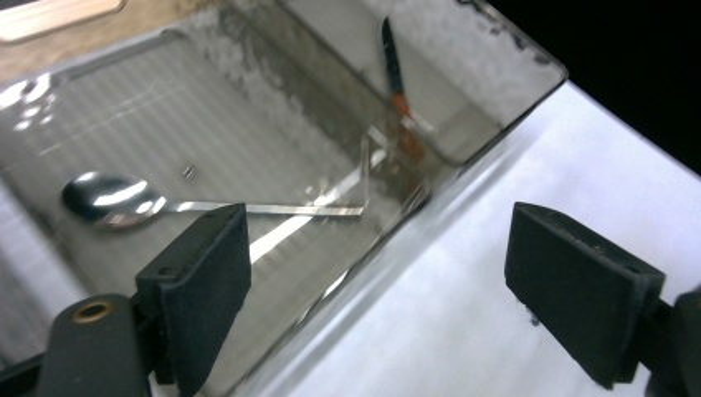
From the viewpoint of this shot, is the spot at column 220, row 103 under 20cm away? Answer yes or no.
no
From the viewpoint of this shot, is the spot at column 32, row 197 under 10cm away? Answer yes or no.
no
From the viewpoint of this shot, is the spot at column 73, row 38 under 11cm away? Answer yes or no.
no
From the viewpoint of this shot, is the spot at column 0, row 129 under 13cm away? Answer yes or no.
no
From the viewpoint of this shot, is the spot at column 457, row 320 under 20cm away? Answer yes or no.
no
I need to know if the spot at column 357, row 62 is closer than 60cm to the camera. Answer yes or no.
yes
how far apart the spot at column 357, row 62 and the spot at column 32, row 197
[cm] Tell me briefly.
Approximately 26.9cm.
